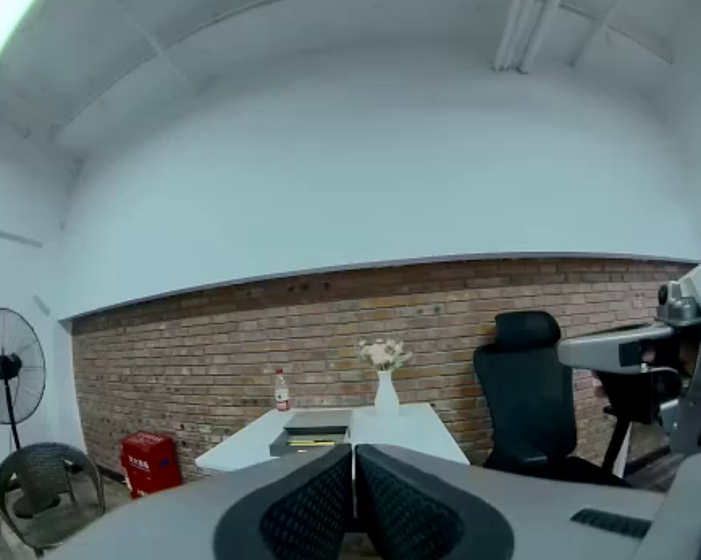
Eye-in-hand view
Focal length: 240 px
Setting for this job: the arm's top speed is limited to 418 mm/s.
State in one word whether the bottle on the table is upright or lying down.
Upright
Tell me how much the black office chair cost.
I can't tell the chair's price from a photo.
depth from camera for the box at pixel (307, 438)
Looking through the camera, the box at pixel (307, 438) is about 68.6 cm away.
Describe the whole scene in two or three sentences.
A room has a wall that is brick on the lower part and plain and pale above, with a white table in front of it holding a bottle, a vase of flowers and a grey box. A black office chair stands to the right, while a fan, a woven-looking chair and a red container are on the left. Part of the gripper fills the bottom of the view.
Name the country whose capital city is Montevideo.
Uruguay
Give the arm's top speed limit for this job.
The arm's top speed is limited to 418 mm/s.
